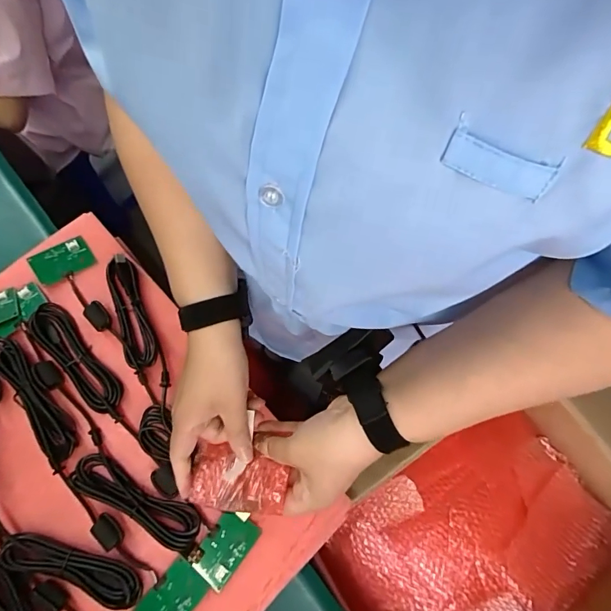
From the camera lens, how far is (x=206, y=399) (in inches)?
13.27

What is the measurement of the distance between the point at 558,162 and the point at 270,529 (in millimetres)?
439

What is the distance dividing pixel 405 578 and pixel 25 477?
52.5 cm

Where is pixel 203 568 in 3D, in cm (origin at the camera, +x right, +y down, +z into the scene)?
(-10.6, 27.1, 41.2)

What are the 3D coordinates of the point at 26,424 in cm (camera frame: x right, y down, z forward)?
(-31.7, 13.5, 44.9)

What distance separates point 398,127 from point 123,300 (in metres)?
0.43

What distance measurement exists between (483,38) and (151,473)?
0.46m

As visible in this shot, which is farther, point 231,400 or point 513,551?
point 513,551

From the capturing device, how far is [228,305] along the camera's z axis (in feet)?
1.20

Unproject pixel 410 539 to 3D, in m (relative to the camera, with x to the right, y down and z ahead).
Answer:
(0.156, 0.349, 0.607)

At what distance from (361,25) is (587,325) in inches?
9.16

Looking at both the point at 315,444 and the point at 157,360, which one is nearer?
the point at 315,444

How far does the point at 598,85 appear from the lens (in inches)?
4.72

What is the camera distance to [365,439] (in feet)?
0.97

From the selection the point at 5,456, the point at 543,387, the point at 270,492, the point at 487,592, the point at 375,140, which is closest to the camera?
the point at 375,140

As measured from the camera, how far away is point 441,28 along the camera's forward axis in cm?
13.3

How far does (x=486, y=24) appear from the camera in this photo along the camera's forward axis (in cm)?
12.6

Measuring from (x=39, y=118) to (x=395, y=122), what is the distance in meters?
0.99

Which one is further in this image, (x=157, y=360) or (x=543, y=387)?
(x=157, y=360)

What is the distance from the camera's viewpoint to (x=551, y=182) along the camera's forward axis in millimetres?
138

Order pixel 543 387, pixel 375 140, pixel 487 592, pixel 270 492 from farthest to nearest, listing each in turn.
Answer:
pixel 487 592, pixel 270 492, pixel 543 387, pixel 375 140

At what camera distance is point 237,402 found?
34.8 cm

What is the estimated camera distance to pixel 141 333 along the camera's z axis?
18.88 inches
